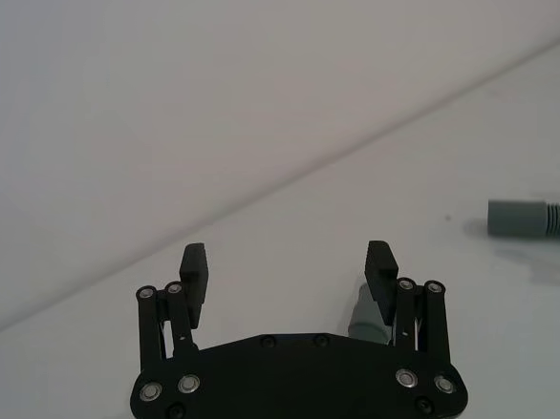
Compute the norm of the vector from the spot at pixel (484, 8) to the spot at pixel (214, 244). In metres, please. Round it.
0.47m.
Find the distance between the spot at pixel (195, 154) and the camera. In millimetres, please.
374mm.
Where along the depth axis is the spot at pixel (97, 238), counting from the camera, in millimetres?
361mm.
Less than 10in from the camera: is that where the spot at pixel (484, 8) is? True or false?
False.
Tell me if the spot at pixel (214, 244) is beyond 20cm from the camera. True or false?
True.
